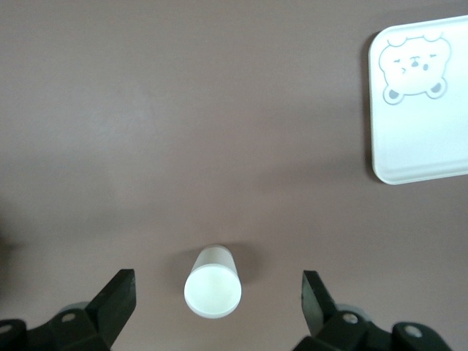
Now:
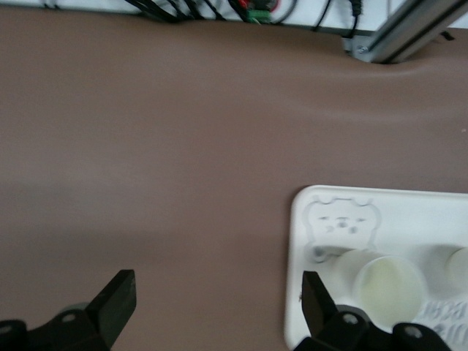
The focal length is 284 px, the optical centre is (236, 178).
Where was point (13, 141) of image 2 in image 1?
[95, 47]
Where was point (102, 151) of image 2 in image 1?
[180, 38]
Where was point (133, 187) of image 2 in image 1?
[217, 68]
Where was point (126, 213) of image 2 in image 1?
[216, 93]
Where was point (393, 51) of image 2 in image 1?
out of view
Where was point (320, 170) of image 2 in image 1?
[389, 13]
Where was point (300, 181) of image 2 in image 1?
[370, 29]
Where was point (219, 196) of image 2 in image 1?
[296, 60]
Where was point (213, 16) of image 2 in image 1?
out of view
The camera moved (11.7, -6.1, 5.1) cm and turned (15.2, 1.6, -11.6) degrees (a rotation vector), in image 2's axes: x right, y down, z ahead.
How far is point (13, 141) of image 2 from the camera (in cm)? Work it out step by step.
Same point in image 1: (95, 47)
Lens distortion: small
Corrected for the turn = (95, 47) rotated by (-15.2, -1.6, 11.6) degrees = (118, 105)
Disparity in x = 118 - 13 = 105 px
Pixels from centre = 118 - 236 = -118 px
Depth = (focal length · move right - pixels from centre · move ahead) / disparity = (284 · 11.7 - (-118) · 5.1) / 105 = (3322.8 - (-601.8)) / 105 = 3924.6 / 105 = 37.4 cm
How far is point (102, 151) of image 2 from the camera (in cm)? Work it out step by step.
Same point in image 1: (180, 38)
Lens distortion: small
Corrected for the turn = (180, 38) rotated by (-15.2, -1.6, 11.6) degrees = (197, 114)
Disparity in x = 197 - 102 = 95 px
Pixels from centre = 197 - 236 = -39 px
Depth = (focal length · move right - pixels from centre · move ahead) / disparity = (284 · 11.7 - (-39) · 5.1) / 95 = (3322.8 - (-198.9)) / 95 = 3521.7 / 95 = 37.1 cm
